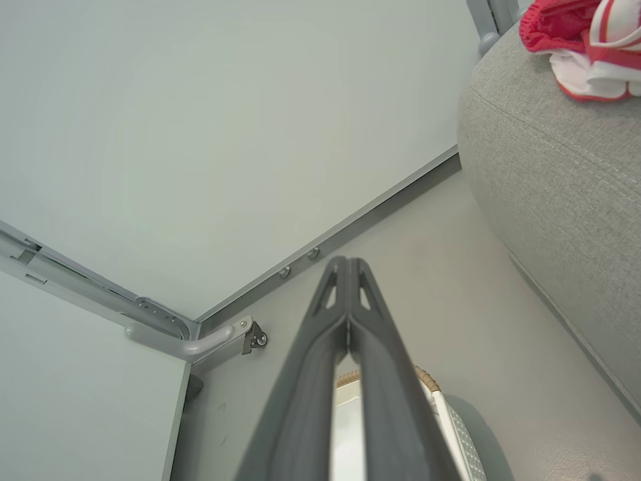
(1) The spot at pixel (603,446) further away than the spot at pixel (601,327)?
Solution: Yes
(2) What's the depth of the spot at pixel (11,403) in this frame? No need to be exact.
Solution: 20 inches
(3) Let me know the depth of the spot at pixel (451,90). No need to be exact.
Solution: 24 inches
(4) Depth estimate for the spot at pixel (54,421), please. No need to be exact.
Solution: 22 inches
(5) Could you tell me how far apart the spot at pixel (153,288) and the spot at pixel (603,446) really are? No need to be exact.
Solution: 35 inches
